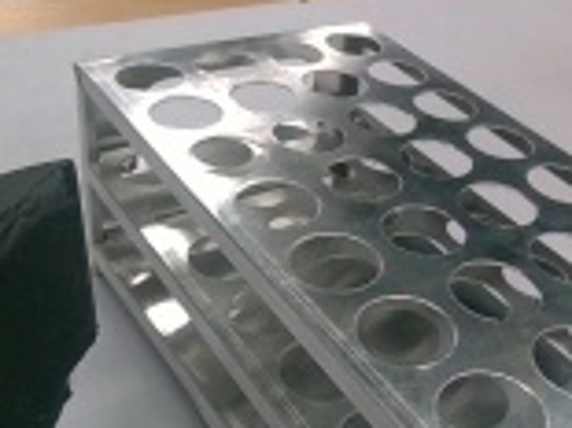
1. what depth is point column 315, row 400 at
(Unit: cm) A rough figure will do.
17 centimeters
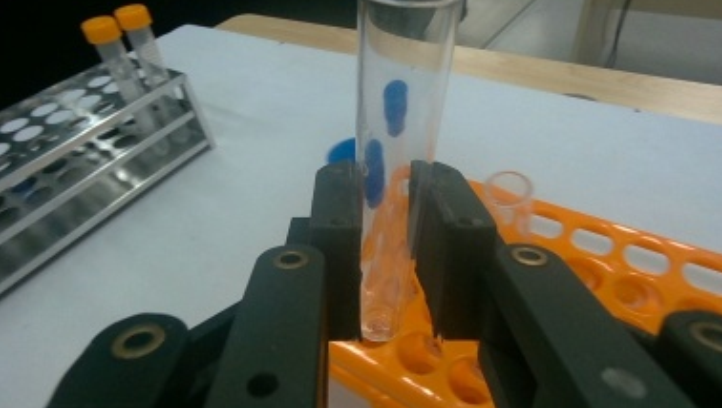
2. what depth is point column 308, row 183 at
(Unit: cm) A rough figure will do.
33 centimeters
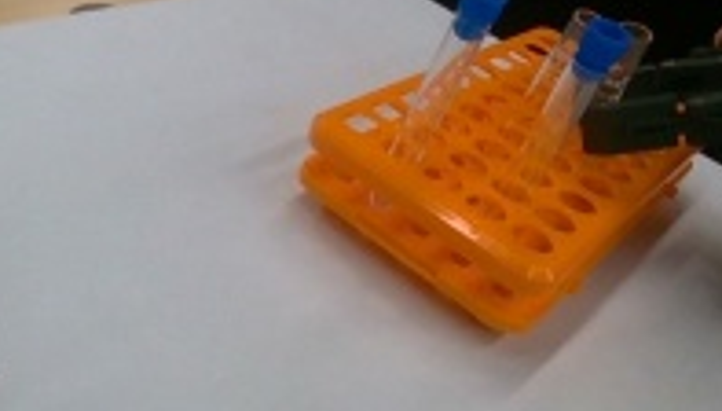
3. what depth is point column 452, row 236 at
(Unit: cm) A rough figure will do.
32 centimeters
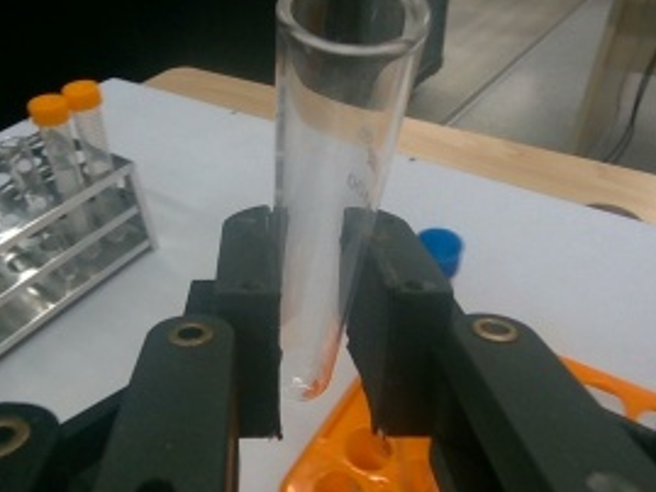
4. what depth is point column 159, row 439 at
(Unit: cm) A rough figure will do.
5 centimeters
